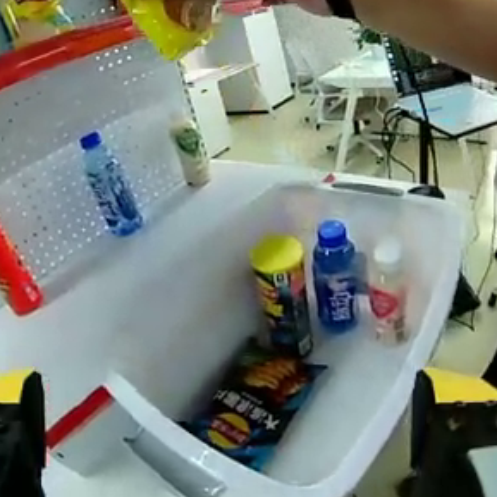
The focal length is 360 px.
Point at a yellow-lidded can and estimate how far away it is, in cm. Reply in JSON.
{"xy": [277, 253], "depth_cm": 46.3}
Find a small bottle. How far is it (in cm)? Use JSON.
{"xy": [105, 176], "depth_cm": 64.9}
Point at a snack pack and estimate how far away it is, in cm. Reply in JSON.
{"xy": [262, 391], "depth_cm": 44.6}
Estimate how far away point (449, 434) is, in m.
0.061
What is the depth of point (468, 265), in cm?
147.9
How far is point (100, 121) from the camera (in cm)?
72.0
